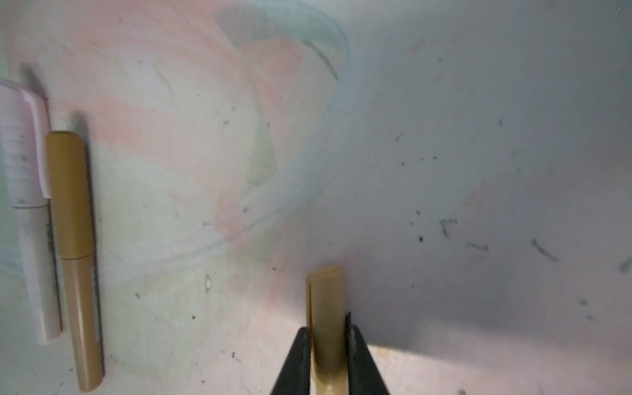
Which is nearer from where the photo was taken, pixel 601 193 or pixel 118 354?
pixel 601 193

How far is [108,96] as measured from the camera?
0.115 meters

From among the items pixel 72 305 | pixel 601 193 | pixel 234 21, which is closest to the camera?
pixel 601 193

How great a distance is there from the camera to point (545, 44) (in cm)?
6.8

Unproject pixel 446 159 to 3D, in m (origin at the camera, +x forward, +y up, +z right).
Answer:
(0.079, 0.012, 0.045)

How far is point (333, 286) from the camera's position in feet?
0.294

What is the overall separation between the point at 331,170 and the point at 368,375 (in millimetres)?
63

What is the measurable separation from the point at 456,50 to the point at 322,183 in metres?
0.060

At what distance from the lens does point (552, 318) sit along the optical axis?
76mm

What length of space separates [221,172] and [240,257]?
3.7cm

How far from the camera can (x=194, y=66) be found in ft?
0.331

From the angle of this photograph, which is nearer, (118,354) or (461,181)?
(461,181)

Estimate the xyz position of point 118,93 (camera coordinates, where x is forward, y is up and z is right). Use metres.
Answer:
(0.113, 0.045, -0.091)

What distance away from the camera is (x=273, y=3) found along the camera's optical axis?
0.089 metres

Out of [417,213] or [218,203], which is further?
[218,203]

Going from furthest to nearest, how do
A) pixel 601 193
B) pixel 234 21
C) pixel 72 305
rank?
1. pixel 72 305
2. pixel 234 21
3. pixel 601 193

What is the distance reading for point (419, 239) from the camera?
84 millimetres

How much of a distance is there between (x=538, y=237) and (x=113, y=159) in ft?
0.596

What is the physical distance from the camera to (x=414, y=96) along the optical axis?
80 mm

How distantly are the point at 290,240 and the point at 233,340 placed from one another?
0.059m

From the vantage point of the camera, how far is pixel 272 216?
0.327ft

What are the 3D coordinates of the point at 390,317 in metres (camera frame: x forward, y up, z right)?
(0.091, -0.045, 0.030)

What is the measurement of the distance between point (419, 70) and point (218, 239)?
10.3cm
